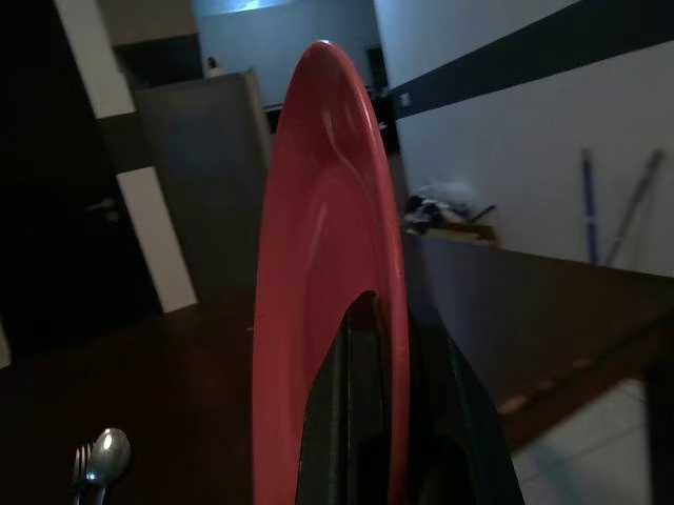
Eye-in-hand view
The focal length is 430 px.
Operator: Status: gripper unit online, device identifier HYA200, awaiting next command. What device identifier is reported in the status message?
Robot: HYA200
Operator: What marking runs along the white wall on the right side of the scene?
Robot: A wide dark stripe
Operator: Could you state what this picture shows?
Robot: The picture shows a black gripper holding a red plate upright over a dark table in a dimly lit room.
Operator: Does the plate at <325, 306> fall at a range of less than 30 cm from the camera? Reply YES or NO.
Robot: YES
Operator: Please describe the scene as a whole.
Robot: A dimly lit room is seen from above a dark table, with a red plate held on edge by a black gripper in the foreground. A fork and a spoon lie on the table at the lower left. In the background are a dark door, a white wall with a dark stripe, two long poles leaning against the wall, and some assorted items.
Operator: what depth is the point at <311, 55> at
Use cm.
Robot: Approximately 12.2 cm.
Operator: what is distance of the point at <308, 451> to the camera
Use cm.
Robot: Looks like 6.8 cm.
